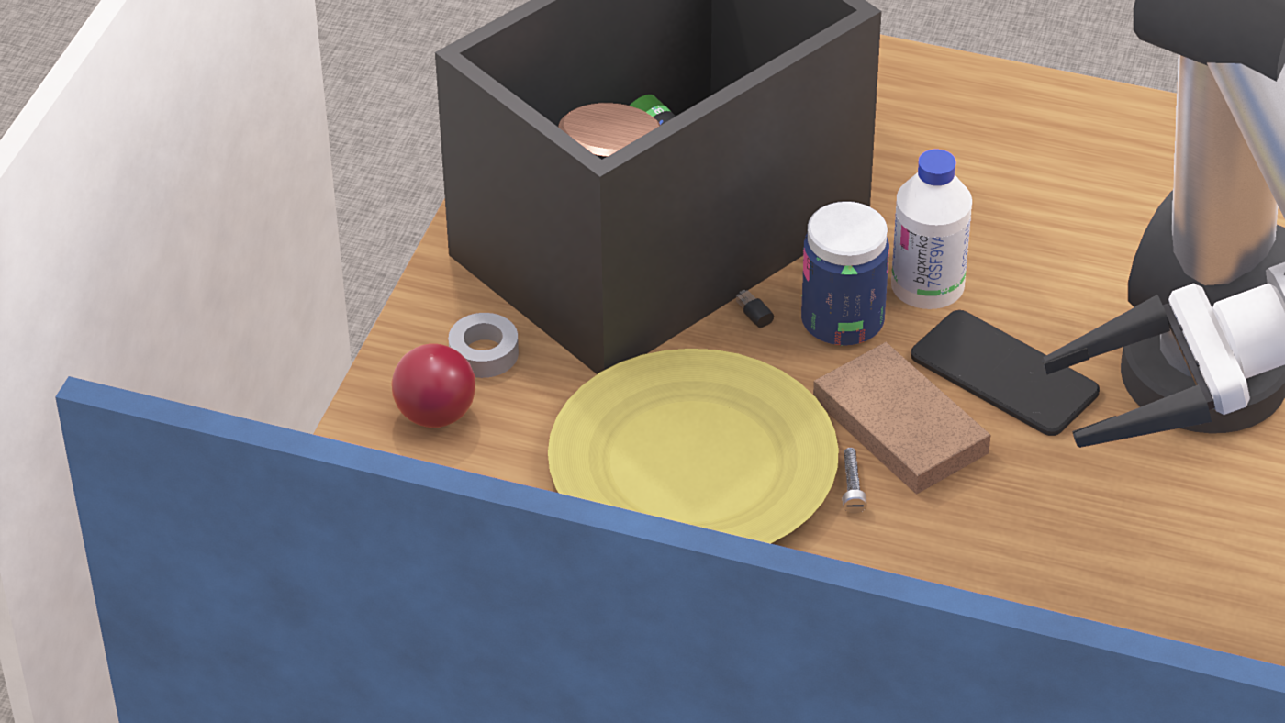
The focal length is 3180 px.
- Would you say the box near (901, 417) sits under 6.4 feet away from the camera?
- nope
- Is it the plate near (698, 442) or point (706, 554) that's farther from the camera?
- the plate near (698, 442)
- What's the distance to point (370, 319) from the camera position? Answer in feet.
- 12.2 feet
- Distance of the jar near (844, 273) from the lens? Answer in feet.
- 8.3 feet
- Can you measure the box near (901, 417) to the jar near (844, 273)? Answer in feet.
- 0.4 feet
